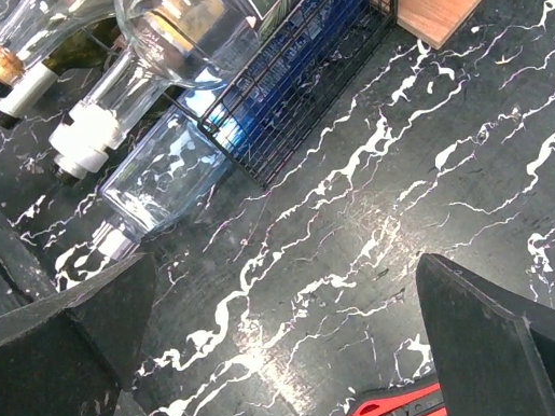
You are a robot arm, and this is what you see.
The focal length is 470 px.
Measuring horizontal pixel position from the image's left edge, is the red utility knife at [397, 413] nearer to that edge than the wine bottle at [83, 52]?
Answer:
no
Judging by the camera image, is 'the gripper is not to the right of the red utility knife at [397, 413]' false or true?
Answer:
true
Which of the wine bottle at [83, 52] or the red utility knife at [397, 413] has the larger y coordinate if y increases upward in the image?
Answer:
the wine bottle
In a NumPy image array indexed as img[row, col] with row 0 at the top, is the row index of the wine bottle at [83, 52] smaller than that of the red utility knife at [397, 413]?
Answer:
yes
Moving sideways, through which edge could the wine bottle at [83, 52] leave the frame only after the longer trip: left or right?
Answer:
right
